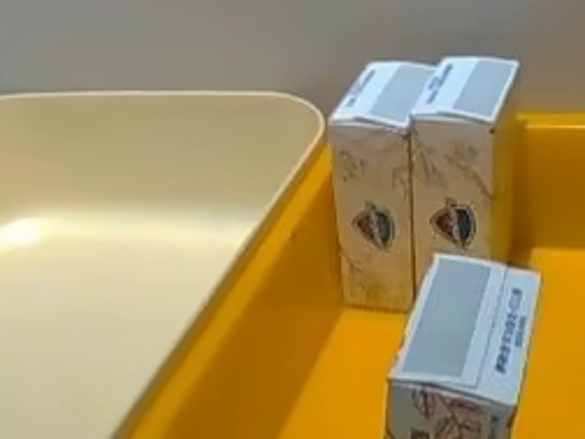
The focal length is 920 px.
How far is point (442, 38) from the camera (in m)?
0.43
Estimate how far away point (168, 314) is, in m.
0.47
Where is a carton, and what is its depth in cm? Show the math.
Pixel: (465, 351)
Endpoints: (397, 358), (520, 383)
Size in pixels = sqrt((520 - 397)^2 + (383 - 358)^2) = 126 px
Physical size ≈ 3.4 cm
Depth = focal length * physical size / size in pixels = 920 * 3.4 / 126 = 24.8 cm
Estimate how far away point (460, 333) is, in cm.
25.6
